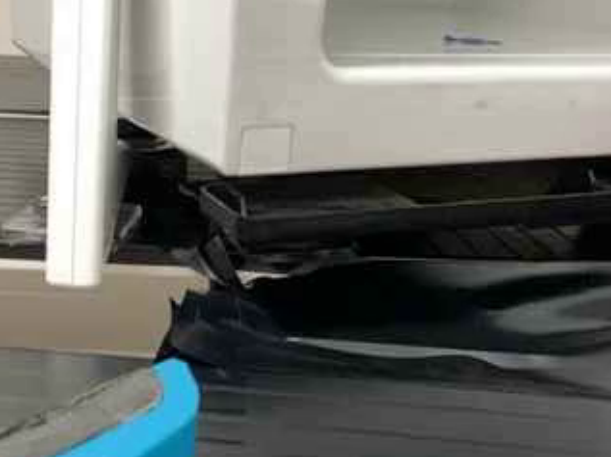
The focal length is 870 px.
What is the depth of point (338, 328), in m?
0.325
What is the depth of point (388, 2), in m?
0.573
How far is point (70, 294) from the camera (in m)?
0.365
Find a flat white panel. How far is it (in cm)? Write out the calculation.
Location: (87, 60)
Opposite edges: (50, 47), (118, 48)
Apparent size = sqrt((118 - 50)^2 + (48 - 47)^2) = 68 px
Real size: about 2.1 cm
Depth = focal length * real size / apparent size = 870 * 2.1 / 68 = 26.9 cm
